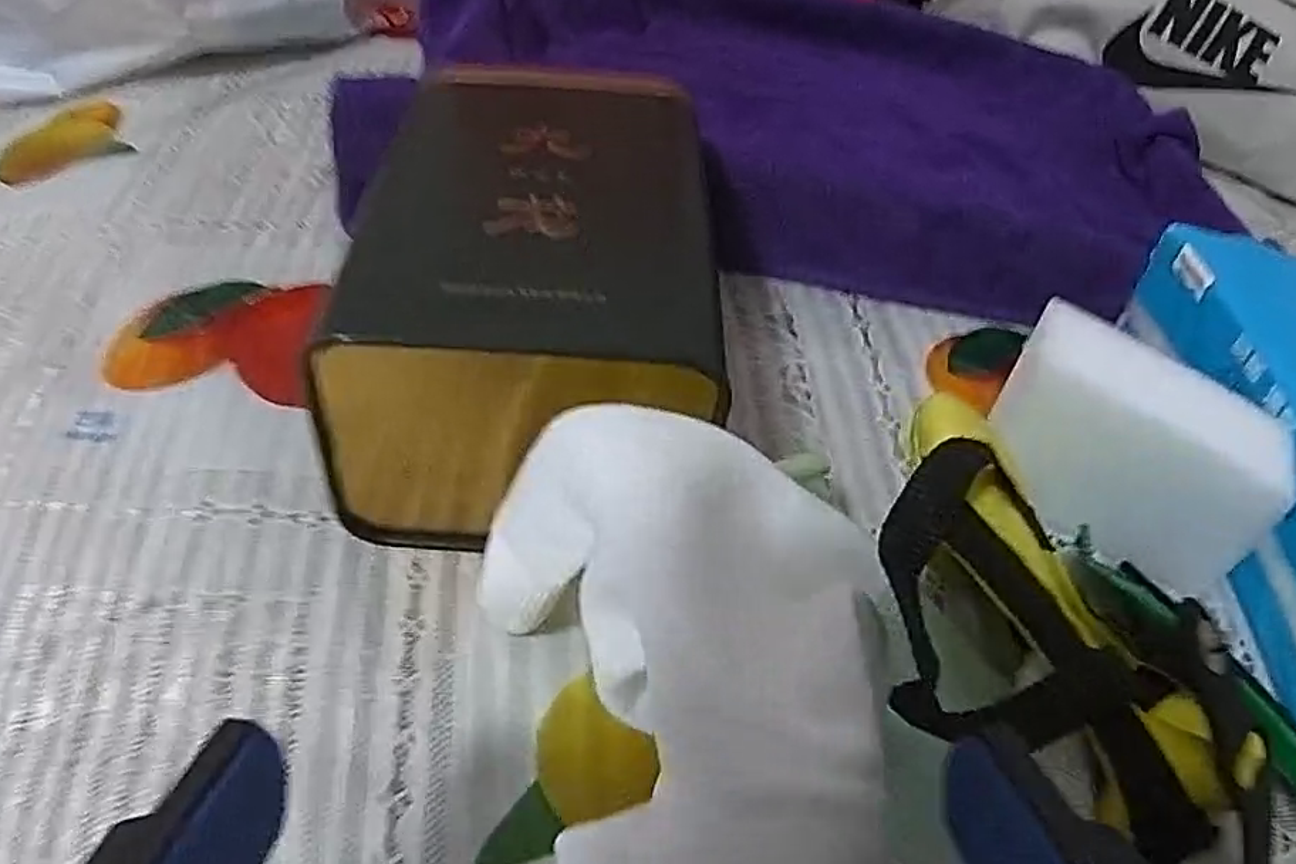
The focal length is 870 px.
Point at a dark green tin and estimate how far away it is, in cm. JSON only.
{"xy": [517, 301], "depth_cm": 16.3}
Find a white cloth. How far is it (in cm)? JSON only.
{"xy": [712, 709], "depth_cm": 11.8}
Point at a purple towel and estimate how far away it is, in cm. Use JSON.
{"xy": [859, 145], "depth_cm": 33.8}
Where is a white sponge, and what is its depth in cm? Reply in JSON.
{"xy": [1143, 441], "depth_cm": 18.6}
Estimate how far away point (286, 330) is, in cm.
24.2
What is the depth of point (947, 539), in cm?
14.8
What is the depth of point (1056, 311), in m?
0.20
